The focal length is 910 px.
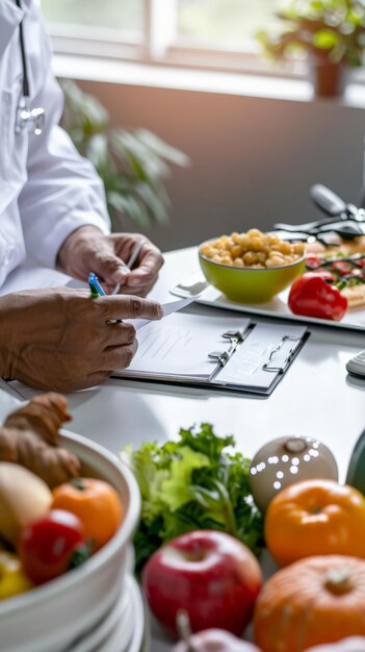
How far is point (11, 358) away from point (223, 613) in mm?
587

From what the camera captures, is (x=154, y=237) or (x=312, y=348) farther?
(x=154, y=237)

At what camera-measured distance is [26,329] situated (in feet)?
3.86

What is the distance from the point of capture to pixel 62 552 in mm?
578

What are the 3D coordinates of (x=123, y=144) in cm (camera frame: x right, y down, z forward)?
(-20, -62, 309)

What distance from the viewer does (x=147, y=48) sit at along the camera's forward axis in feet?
11.5

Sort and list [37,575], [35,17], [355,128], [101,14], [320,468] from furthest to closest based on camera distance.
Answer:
[101,14], [355,128], [35,17], [320,468], [37,575]

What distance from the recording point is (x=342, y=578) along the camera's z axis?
641 mm

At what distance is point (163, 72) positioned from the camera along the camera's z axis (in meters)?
3.43

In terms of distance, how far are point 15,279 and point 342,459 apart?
83 centimetres

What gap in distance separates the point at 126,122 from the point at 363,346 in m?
2.16

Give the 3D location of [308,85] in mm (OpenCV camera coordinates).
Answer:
(451, -859, 3246)

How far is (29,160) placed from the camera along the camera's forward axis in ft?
6.00

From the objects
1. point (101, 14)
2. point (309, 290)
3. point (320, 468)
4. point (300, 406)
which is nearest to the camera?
point (320, 468)

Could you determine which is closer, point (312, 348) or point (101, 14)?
point (312, 348)

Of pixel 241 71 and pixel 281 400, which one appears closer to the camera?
pixel 281 400

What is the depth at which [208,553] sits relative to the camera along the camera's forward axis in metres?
0.69

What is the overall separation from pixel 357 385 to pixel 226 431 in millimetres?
238

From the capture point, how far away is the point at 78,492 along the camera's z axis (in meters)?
0.64

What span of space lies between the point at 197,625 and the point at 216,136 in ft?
8.75

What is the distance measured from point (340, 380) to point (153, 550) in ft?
1.72

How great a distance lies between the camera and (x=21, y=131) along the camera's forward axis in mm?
1616

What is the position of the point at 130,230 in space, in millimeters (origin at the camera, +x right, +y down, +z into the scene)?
(-196, -360, 3424)
